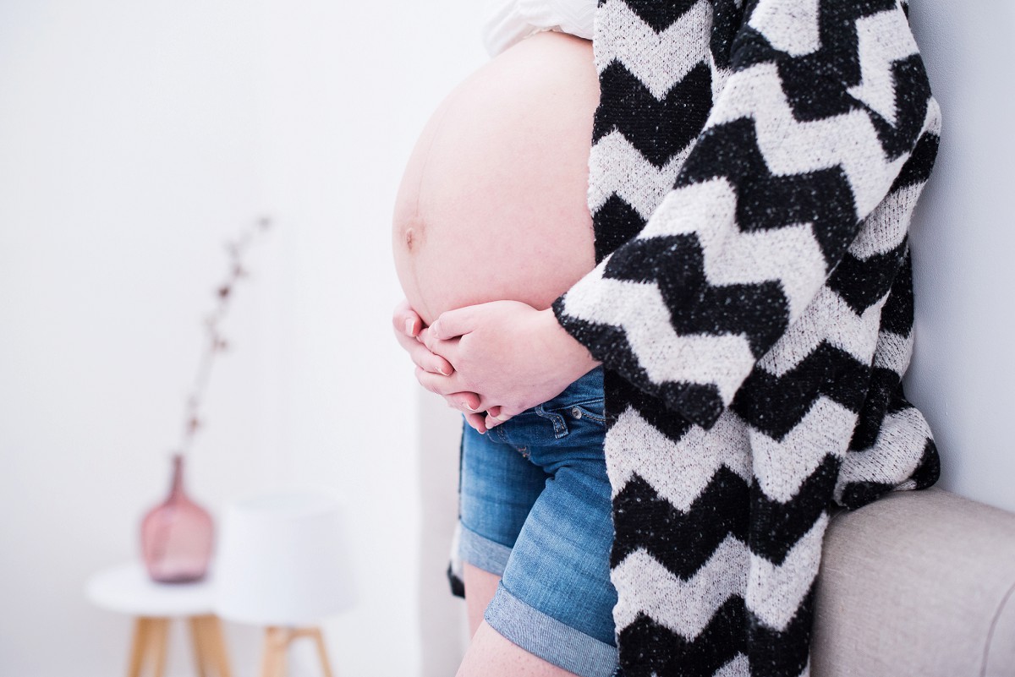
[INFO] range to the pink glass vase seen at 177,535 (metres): 1.64
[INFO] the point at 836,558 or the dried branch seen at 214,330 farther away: dried branch seen at 214,330
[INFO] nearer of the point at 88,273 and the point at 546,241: point at 546,241
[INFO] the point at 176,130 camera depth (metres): 1.86
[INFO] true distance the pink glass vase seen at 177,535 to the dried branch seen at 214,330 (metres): 0.42
